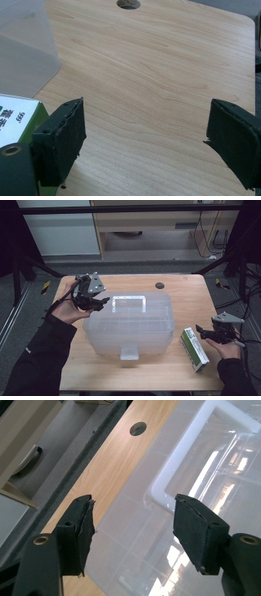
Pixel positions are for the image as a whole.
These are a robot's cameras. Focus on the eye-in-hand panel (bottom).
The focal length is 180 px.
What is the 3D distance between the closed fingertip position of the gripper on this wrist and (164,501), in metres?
0.051

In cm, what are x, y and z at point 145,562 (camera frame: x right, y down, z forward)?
(2.4, 10.5, 29.0)

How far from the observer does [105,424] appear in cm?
153.3

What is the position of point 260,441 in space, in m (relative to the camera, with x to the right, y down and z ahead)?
(0.230, -0.101, 0.332)

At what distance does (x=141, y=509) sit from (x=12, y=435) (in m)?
1.247

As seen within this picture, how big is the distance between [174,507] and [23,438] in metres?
1.374

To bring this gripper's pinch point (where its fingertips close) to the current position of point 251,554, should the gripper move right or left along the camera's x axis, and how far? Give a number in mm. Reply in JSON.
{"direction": "right", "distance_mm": 40}

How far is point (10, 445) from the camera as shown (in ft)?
3.757

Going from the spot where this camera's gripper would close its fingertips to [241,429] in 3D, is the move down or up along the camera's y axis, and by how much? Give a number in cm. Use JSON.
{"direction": "up", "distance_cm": 13.5}

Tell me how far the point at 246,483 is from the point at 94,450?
51.08 inches

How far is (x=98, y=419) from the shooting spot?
5.250 ft

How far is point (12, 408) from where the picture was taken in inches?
42.69

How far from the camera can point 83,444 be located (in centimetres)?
154.2

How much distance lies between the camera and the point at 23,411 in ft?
3.735

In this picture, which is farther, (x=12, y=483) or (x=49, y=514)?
(x=12, y=483)

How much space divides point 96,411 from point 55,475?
0.723 m

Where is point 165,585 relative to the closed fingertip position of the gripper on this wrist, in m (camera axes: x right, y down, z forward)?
(0.055, 0.131, 0.170)

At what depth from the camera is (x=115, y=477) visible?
455 millimetres

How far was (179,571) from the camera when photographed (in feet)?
0.941

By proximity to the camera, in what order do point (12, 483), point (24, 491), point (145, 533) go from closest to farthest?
1. point (145, 533)
2. point (24, 491)
3. point (12, 483)

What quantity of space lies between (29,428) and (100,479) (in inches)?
41.96

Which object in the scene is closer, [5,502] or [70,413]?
[5,502]

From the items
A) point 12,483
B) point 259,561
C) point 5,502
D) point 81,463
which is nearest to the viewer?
point 259,561

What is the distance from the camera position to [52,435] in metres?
1.805

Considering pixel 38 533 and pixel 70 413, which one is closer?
pixel 38 533

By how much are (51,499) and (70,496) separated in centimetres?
104.4

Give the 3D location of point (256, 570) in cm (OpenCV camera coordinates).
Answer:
(3.7, 2.1, 5.5)
